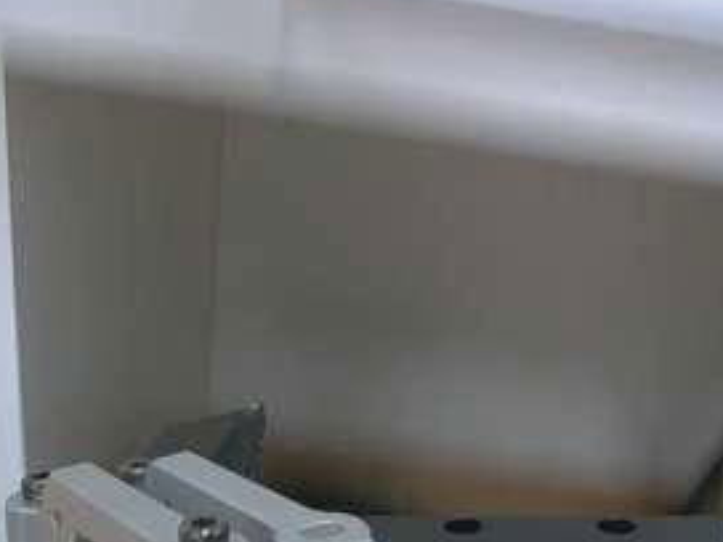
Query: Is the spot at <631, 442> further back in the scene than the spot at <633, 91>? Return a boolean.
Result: True
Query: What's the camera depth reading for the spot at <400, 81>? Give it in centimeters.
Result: 39.4
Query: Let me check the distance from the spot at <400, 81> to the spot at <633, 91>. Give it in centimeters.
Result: 8.9
